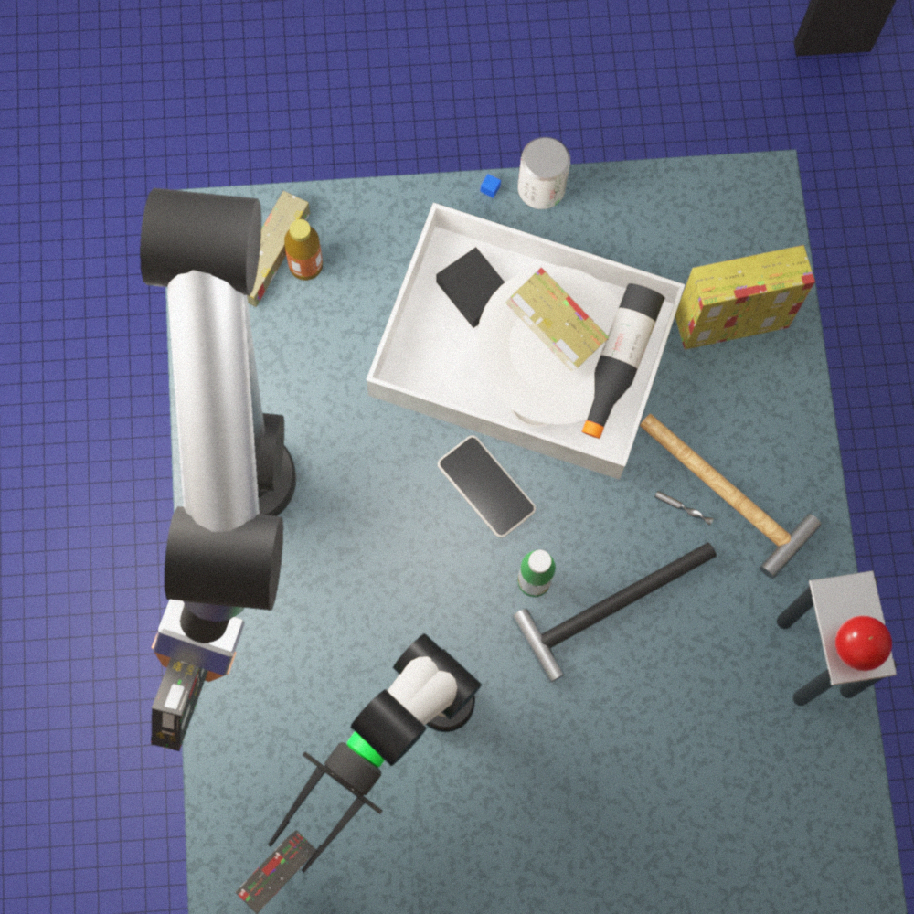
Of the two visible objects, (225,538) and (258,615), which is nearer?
(225,538)

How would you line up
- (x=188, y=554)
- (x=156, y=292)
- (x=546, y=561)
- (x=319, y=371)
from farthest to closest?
(x=156, y=292)
(x=319, y=371)
(x=546, y=561)
(x=188, y=554)

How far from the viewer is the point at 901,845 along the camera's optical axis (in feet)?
10.753

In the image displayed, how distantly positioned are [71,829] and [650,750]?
4.195 ft

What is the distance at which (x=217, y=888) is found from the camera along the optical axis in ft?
8.013

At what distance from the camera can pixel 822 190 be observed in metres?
3.646

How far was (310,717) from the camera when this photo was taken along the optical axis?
2511 millimetres

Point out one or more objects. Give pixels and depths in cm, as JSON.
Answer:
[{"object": "can", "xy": [544, 173], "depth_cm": 263.3}]

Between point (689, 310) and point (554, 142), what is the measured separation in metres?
0.333

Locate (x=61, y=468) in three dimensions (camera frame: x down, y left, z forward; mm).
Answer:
(23, 782, 3451)

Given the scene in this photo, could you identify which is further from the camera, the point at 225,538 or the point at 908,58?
the point at 908,58

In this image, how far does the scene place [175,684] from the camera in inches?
84.74

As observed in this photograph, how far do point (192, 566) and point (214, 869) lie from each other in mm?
679

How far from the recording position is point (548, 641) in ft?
8.275

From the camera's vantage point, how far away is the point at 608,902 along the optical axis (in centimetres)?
244.7

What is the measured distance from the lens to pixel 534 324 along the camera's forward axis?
8.328 ft

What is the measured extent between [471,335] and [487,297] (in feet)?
0.214

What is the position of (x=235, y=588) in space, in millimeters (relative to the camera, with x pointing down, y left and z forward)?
(147, 249, 1957)
